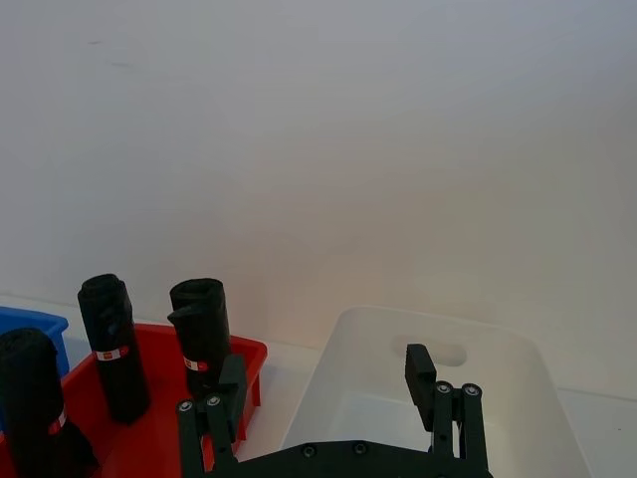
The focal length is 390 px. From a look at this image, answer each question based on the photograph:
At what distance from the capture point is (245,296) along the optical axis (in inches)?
20.68

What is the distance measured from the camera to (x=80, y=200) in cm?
52.6

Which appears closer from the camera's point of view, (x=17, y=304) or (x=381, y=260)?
(x=381, y=260)

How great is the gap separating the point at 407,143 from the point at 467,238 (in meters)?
0.122

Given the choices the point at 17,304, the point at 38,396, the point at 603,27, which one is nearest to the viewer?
the point at 38,396

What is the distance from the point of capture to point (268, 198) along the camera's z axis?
463mm

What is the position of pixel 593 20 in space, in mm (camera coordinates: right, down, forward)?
(234, -185, 329)

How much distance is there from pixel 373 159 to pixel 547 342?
0.961ft

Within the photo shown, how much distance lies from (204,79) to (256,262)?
0.222m

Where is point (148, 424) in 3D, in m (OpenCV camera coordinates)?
(-0.178, 0.195, 0.410)

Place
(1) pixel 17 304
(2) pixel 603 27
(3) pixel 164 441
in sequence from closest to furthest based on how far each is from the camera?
(2) pixel 603 27 < (3) pixel 164 441 < (1) pixel 17 304

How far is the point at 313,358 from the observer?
51.7 cm

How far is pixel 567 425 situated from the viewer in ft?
0.911

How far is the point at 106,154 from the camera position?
0.491 metres

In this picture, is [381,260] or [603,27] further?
[381,260]

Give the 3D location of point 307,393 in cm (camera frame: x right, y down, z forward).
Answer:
(-0.8, 12.0, 30.3)

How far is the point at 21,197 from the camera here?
0.545 meters

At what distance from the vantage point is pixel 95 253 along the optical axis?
55.6 centimetres

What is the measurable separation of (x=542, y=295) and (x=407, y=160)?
21.2cm

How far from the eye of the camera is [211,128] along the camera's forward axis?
0.448 meters

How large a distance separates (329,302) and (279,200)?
0.473 ft

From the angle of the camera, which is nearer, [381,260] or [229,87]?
[229,87]

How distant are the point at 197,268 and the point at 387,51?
0.351 meters
